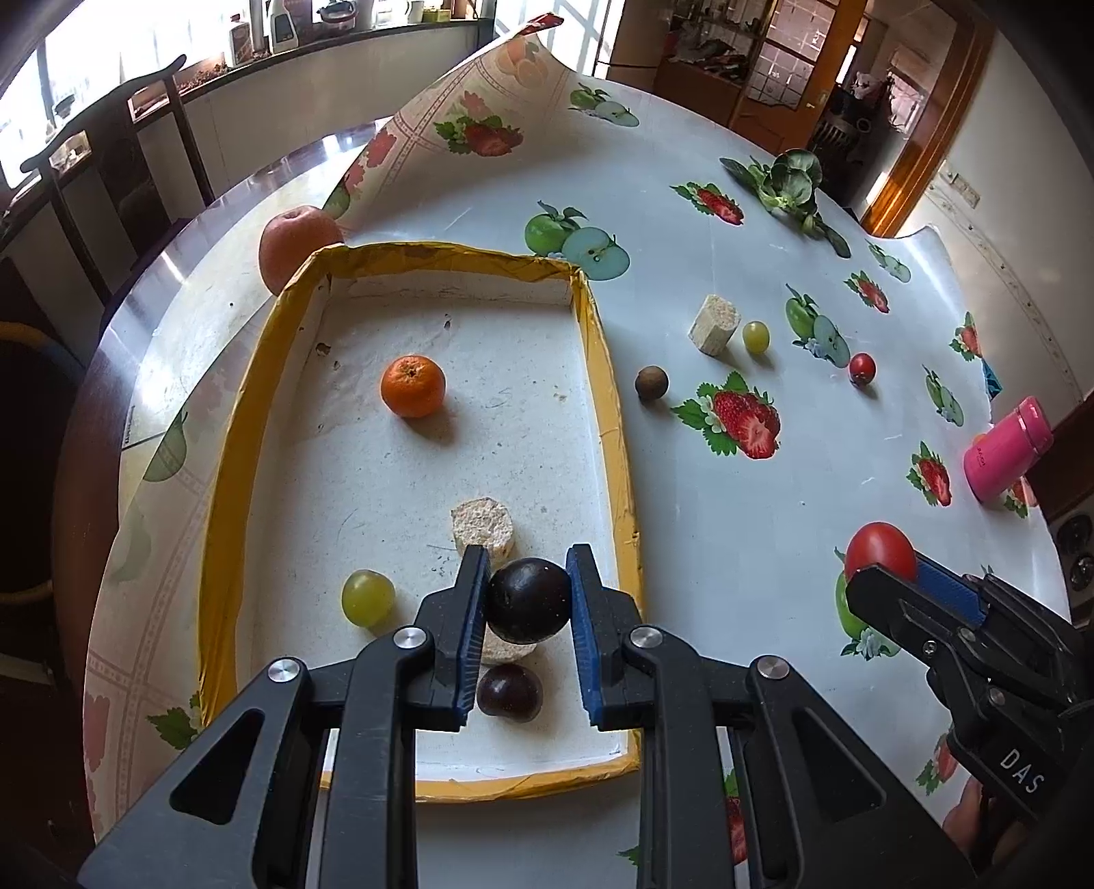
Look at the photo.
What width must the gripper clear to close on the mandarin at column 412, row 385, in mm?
I'd put it at 36 millimetres.

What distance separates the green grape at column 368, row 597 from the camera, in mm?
Looks like 166 millimetres.

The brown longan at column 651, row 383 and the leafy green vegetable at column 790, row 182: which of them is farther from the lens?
The leafy green vegetable is further away.

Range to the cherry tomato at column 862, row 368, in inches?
The depth is 11.8 inches.

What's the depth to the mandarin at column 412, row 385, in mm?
The mandarin at column 412, row 385 sits about 213 millimetres away.

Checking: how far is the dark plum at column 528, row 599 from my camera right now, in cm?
I'd say 10.3 centimetres.

